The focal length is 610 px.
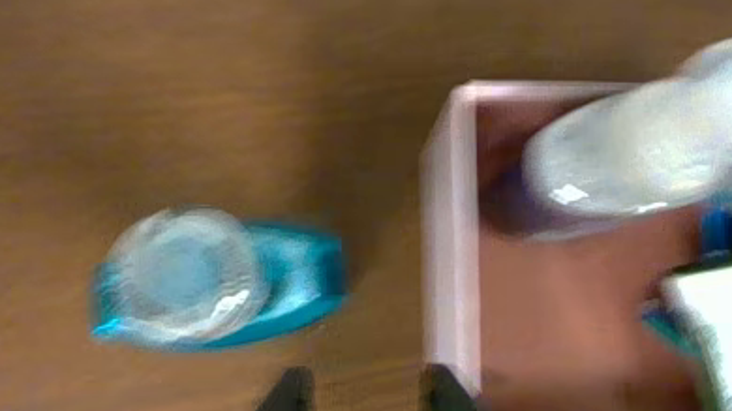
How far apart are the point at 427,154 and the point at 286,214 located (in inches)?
3.26

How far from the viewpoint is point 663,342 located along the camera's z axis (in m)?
0.318

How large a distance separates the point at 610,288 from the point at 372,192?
0.447 feet

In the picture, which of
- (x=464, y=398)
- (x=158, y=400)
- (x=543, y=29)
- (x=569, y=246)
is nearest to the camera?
(x=464, y=398)

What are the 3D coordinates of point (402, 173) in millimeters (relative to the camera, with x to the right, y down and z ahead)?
(20, -18, 330)

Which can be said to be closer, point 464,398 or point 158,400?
point 464,398

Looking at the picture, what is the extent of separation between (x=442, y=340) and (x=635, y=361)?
0.108 metres

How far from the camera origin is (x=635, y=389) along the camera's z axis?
31.3cm

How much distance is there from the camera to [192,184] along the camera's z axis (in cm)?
32.5

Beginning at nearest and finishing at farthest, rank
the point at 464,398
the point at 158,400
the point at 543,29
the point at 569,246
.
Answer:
the point at 464,398, the point at 158,400, the point at 569,246, the point at 543,29

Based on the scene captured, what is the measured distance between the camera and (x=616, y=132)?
21.3cm

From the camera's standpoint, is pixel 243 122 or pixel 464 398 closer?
pixel 464 398

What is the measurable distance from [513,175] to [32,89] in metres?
0.261

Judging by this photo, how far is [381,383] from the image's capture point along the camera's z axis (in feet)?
1.013

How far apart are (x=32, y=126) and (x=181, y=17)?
0.100m

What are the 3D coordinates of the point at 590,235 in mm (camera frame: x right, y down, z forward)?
(121, 16, 328)

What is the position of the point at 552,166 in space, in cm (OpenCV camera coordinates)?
(7.1, -1.5, 23.1)

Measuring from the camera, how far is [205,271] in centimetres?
14.3

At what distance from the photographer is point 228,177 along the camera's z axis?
0.326 metres

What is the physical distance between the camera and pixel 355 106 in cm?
33.7

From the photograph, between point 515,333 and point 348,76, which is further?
point 348,76

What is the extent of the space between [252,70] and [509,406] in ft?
0.737

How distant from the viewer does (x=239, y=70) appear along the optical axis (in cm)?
33.9
